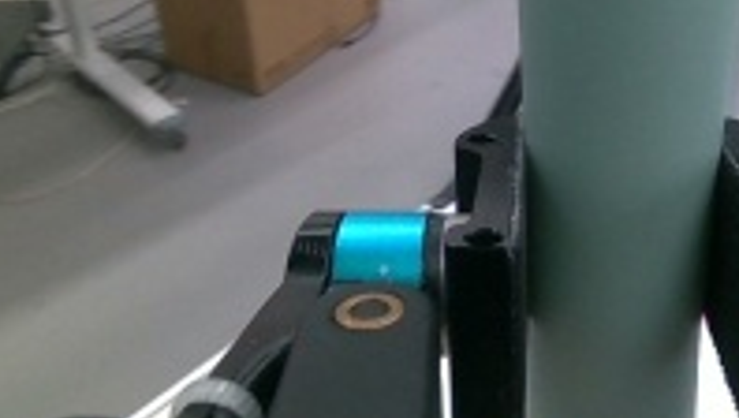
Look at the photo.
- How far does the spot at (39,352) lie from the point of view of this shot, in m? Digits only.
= 1.401
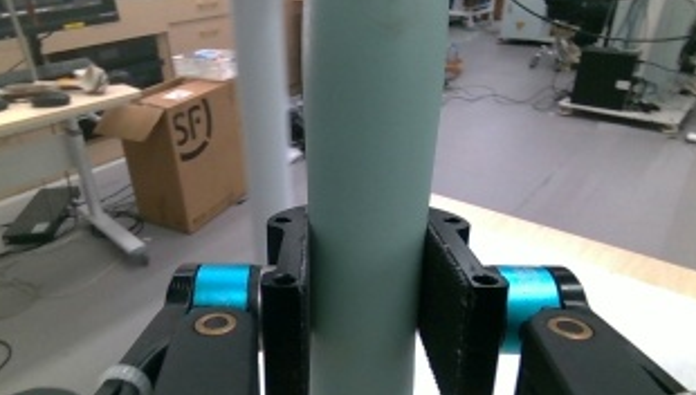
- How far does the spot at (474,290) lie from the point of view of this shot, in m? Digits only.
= 0.076
